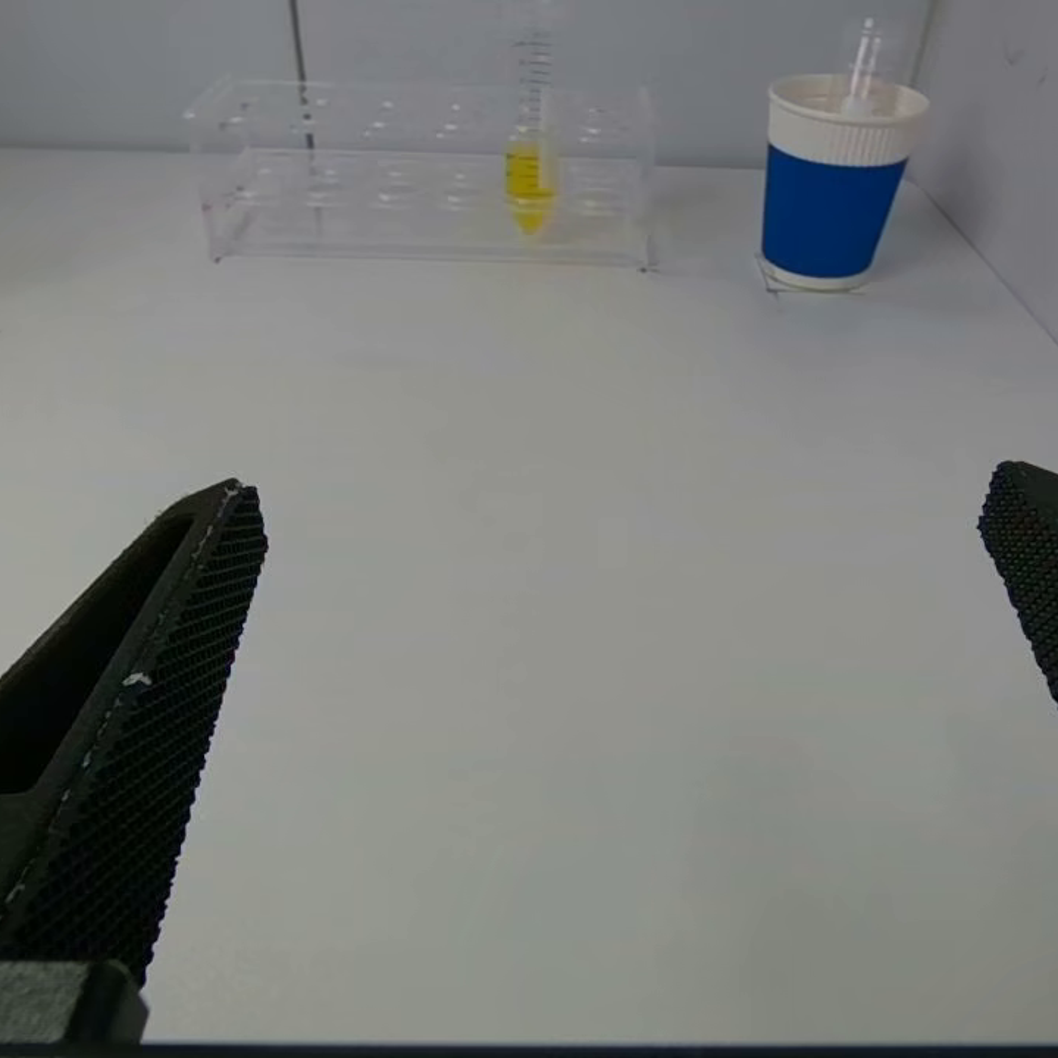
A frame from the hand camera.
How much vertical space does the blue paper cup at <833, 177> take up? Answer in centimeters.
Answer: 8.9
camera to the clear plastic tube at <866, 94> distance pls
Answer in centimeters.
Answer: 48.6
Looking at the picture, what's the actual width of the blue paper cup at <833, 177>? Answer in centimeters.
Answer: 6.3
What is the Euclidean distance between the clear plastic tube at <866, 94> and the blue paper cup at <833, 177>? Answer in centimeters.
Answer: 6.7
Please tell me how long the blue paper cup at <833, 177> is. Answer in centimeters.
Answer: 8.8
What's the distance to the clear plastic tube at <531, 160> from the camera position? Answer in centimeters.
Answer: 49.0
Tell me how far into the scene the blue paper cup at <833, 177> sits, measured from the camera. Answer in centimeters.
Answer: 45.6
